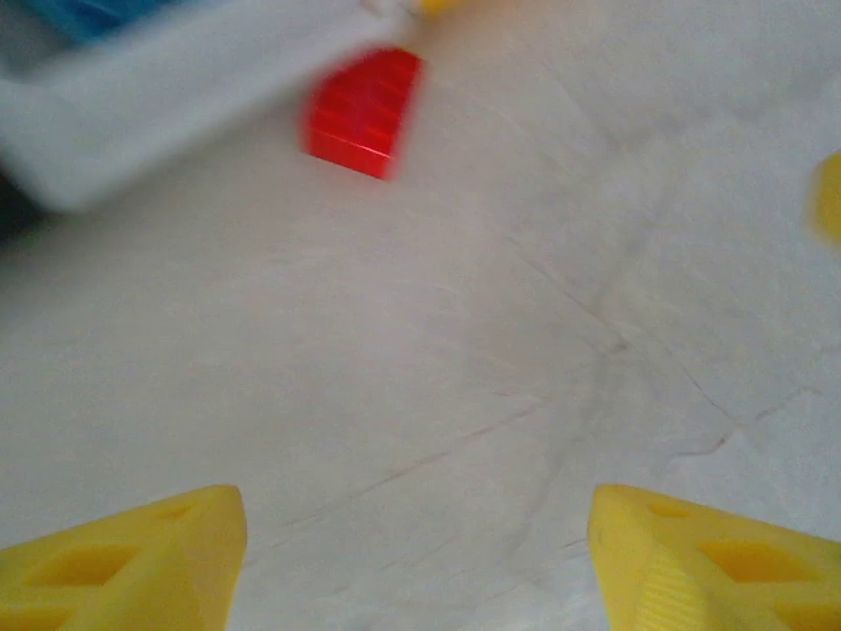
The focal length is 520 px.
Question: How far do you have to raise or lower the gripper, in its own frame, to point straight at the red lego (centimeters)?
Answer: 5.9 cm up

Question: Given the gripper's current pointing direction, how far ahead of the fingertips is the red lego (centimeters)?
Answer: 10.9 cm

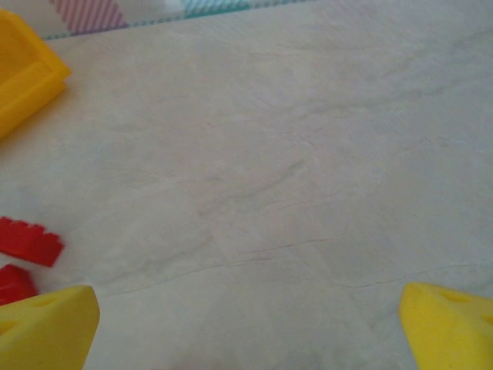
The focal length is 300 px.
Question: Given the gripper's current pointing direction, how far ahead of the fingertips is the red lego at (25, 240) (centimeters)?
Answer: 10.4 cm

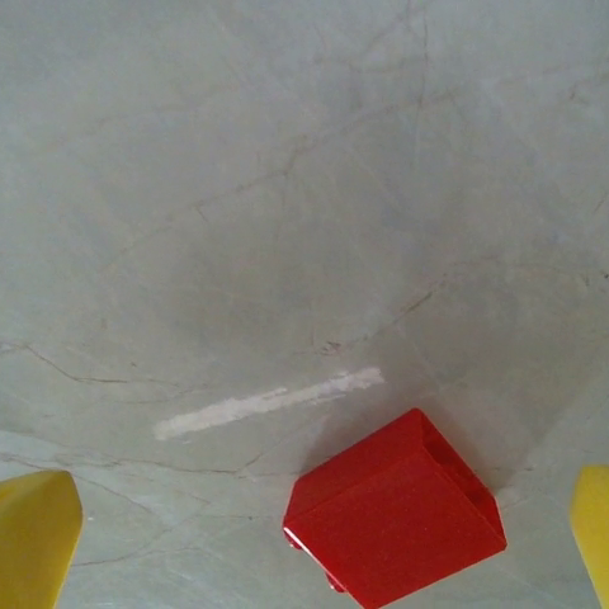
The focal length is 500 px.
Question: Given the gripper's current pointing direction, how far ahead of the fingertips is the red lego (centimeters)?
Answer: 0.9 cm

